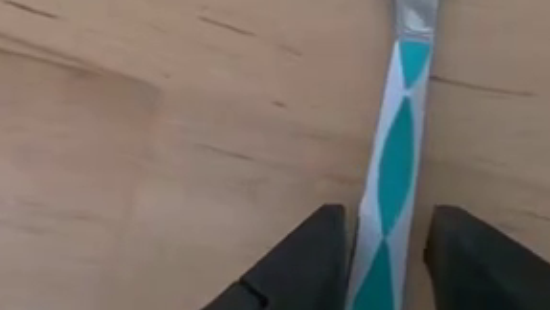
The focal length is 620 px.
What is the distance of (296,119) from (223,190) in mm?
18

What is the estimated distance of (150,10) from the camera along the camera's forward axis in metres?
0.12

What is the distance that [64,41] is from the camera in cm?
11.7

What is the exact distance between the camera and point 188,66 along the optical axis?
4.45 inches

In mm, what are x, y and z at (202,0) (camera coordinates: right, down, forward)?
(-13, -28, 113)

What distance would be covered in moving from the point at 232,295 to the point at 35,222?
2.26 inches

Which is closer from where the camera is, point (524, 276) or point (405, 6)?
point (524, 276)

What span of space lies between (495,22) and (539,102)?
0.63 inches

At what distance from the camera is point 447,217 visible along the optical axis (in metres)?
0.10

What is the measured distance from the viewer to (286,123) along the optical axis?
110 millimetres

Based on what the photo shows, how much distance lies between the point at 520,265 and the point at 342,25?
52 mm

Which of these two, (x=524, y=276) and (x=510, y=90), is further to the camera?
(x=510, y=90)

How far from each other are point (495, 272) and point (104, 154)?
71 mm

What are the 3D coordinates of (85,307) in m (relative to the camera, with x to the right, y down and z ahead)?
(-0.032, 0.026, 0.114)

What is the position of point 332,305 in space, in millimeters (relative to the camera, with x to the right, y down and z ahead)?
(8, 19, 82)

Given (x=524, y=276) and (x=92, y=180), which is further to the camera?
(x=92, y=180)

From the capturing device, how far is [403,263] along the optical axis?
0.10 meters

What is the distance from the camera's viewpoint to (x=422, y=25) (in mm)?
106

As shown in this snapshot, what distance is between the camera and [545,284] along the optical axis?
0.236 feet

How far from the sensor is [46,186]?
11.6 centimetres

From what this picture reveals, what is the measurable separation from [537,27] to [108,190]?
81 mm
